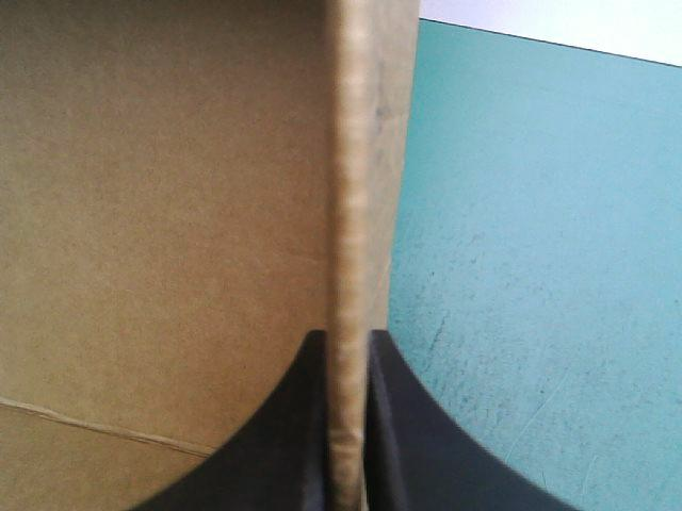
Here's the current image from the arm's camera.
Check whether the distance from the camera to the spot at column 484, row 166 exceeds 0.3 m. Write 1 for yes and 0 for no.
1
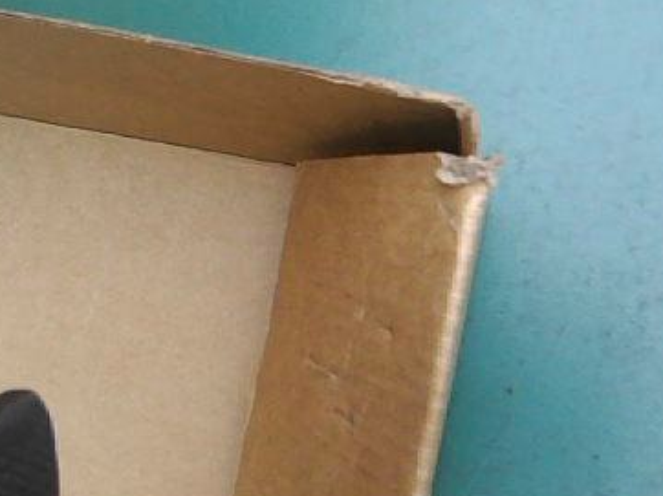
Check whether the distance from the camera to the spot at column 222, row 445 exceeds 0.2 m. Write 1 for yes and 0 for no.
1
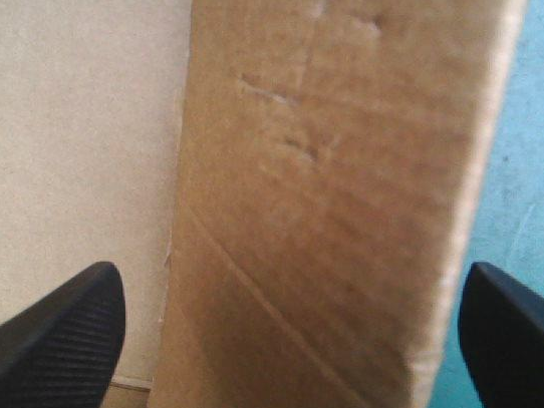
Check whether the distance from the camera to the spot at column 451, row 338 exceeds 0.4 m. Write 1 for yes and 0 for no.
0
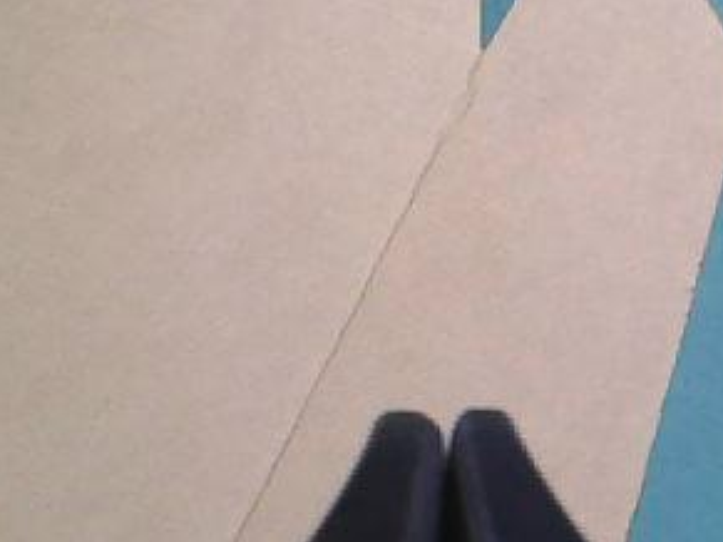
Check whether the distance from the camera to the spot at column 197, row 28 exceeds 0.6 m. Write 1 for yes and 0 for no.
0
